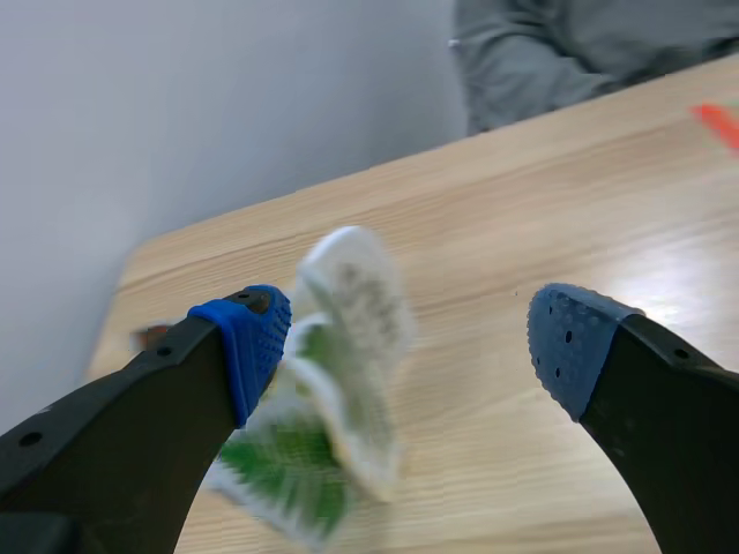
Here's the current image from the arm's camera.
Measured from the camera, the farther of the point at column 546, row 277 and the point at column 464, row 201 is the point at column 464, row 201.
Of the point at column 640, row 301 and the point at column 689, row 391, the shallower in depth is the point at column 689, row 391.
The z-distance from the camera to the point at column 80, row 19 is 486 mm.
Looking at the point at column 678, row 462 and the point at column 453, row 479, what sits nearer the lens is the point at column 678, row 462.
The point at column 453, row 479 and the point at column 546, row 277 are 181 mm apart.
